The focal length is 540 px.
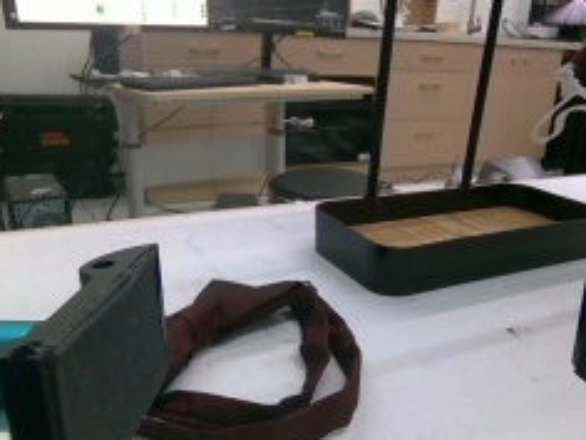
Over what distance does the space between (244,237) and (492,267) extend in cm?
17.5

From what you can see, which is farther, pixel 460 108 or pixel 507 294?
pixel 460 108

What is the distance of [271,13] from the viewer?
1921 mm

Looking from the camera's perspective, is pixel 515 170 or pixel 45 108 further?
pixel 515 170

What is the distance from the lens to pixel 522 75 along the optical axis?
10.607 ft

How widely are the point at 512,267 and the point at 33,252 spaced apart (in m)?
0.314

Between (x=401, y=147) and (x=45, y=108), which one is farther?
(x=401, y=147)

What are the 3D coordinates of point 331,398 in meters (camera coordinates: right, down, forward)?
(0.014, 0.065, 0.191)

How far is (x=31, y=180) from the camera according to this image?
1737 mm

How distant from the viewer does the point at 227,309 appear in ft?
0.835

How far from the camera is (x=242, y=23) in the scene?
1899 mm

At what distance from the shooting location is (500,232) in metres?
0.325

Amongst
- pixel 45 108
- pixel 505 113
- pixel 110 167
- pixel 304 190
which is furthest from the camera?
pixel 505 113

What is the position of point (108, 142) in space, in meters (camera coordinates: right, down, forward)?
(-0.889, -0.368, 2.670)

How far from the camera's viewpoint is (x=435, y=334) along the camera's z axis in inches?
10.54

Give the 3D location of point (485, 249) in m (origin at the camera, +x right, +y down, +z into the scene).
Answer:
(0.118, 0.018, 0.323)

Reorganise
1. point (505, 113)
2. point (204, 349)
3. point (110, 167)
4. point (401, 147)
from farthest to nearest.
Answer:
point (505, 113) > point (401, 147) > point (110, 167) > point (204, 349)

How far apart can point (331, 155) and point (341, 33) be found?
95.1 cm

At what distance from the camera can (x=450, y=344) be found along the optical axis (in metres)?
0.257

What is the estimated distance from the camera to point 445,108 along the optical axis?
3071 mm

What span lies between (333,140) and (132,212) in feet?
4.388

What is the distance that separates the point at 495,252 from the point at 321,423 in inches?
7.40

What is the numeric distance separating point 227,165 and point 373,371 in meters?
1.884
